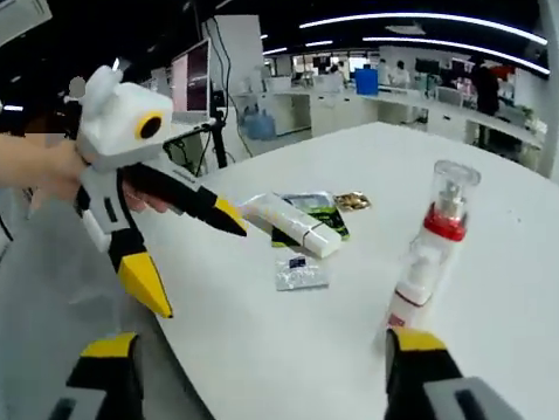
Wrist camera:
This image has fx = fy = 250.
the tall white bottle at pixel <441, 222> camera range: 15.5 cm
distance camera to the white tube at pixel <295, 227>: 34.6 cm
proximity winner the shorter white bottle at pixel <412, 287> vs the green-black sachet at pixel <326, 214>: the shorter white bottle
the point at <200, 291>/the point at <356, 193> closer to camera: the point at <200, 291>
